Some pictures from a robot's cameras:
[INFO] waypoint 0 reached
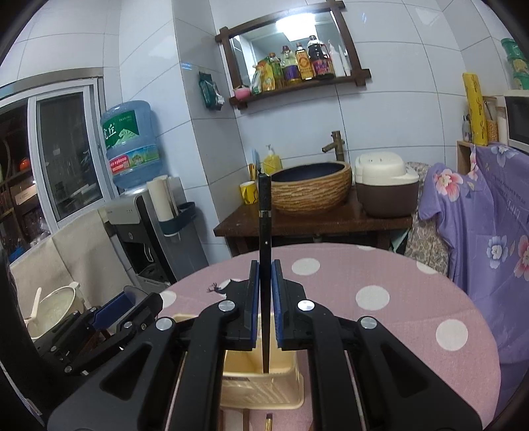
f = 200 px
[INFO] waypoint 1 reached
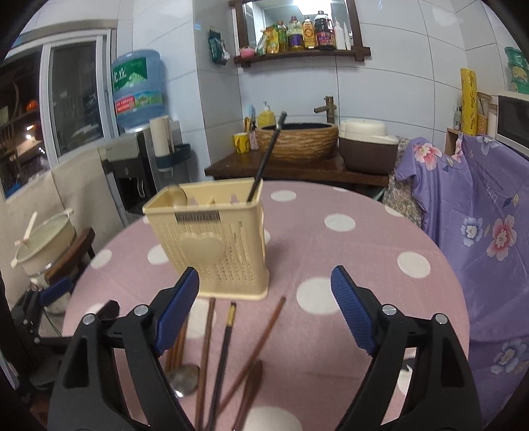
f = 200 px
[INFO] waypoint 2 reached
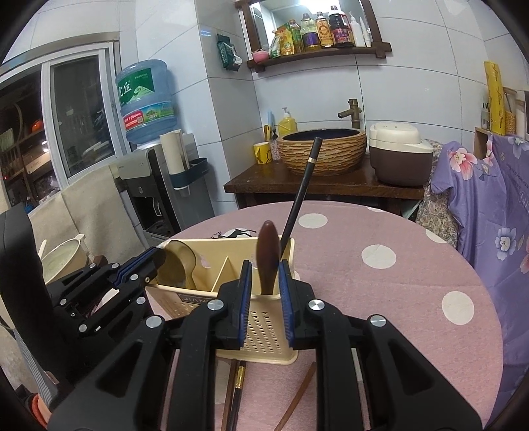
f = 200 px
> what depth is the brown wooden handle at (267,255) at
12.4 cm
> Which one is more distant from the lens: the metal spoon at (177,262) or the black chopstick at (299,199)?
the metal spoon
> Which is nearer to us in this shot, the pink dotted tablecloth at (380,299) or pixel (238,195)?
the pink dotted tablecloth at (380,299)
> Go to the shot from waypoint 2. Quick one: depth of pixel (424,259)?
28.9 cm
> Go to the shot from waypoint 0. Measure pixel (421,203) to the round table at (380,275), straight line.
35.7 cm
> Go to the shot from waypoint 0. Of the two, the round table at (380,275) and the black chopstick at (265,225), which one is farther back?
the round table
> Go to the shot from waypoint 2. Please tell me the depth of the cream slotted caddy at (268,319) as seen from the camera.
14.5 cm
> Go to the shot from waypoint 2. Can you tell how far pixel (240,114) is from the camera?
94.4 cm
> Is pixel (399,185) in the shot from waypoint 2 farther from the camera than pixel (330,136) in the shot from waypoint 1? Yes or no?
no
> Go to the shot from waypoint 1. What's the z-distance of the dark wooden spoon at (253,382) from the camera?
16.3 cm
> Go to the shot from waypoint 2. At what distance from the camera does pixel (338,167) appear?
69.2 cm
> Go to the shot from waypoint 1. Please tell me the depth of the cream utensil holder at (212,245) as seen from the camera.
22.6 cm
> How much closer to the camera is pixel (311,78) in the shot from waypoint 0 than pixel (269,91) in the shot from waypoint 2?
20.3 cm
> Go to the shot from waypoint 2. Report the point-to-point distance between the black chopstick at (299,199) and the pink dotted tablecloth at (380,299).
22.1 cm
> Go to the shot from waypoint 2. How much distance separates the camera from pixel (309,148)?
66.4 cm
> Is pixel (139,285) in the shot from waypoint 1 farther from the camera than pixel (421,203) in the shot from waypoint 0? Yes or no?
no
